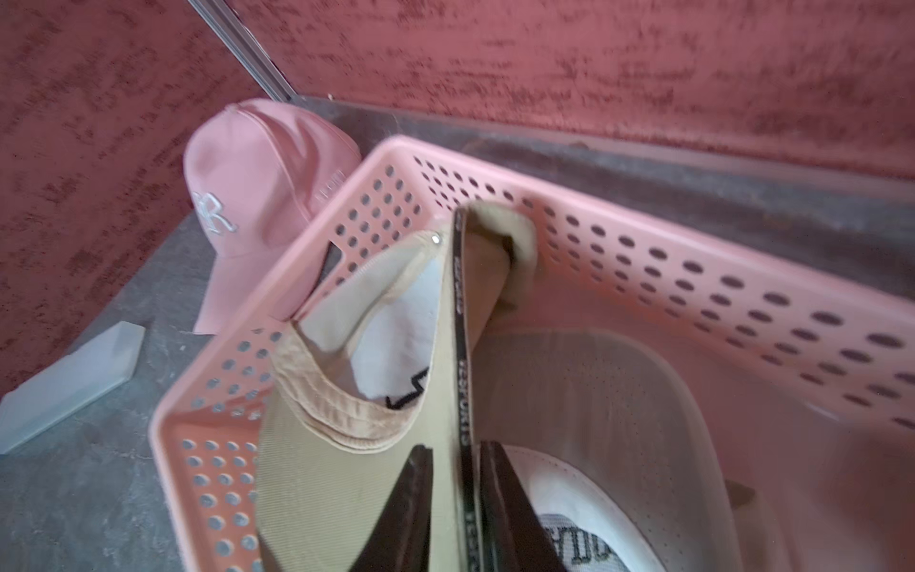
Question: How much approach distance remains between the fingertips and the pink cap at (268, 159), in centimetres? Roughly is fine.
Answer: Approx. 27 centimetres.

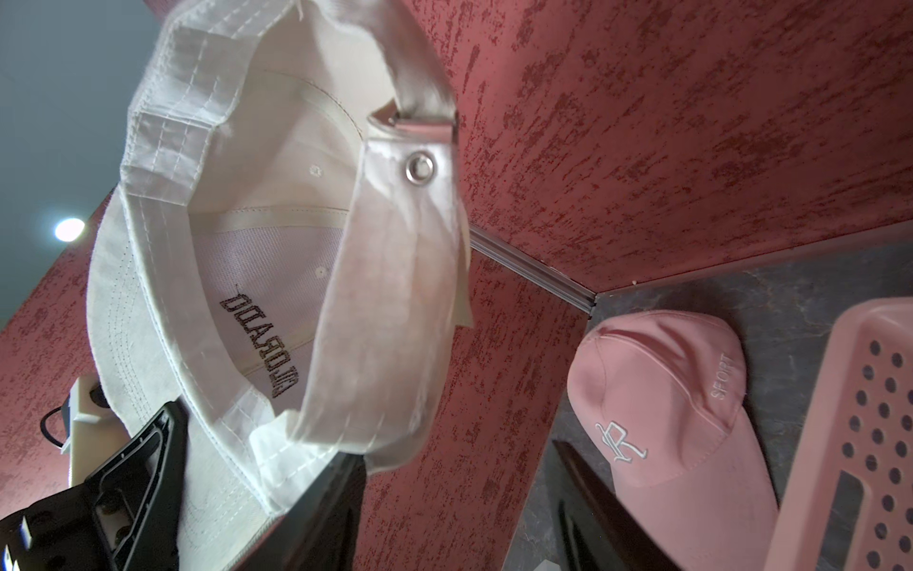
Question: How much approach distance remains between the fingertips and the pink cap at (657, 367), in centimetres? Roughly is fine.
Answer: Approx. 19 centimetres.

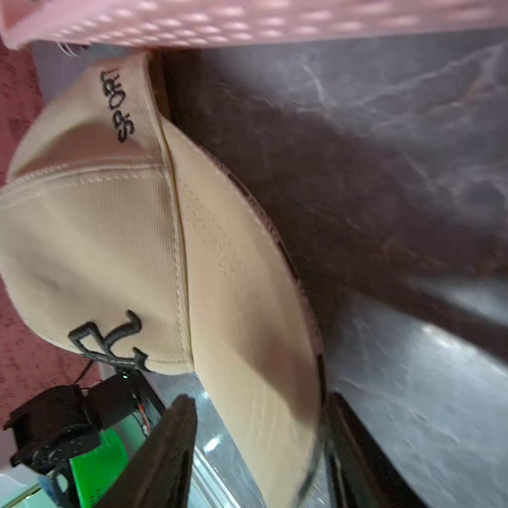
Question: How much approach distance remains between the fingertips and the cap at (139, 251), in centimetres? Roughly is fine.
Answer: Approx. 7 centimetres.

